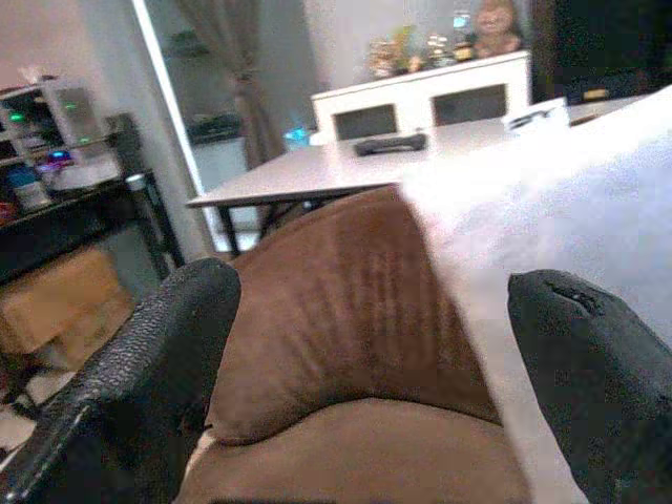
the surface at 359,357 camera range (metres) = 0.751
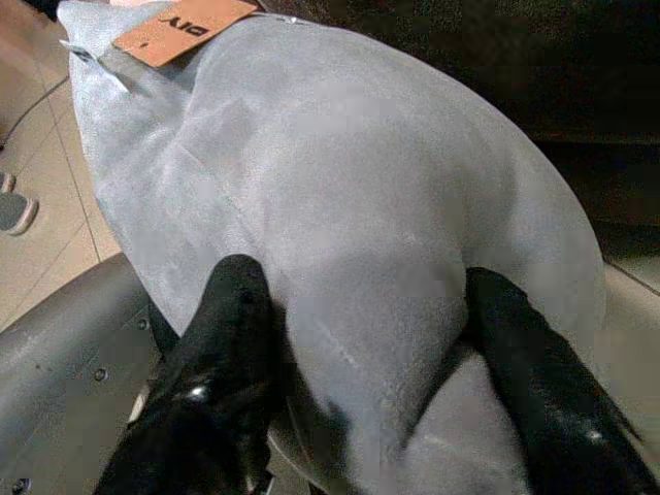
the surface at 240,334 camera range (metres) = 0.068
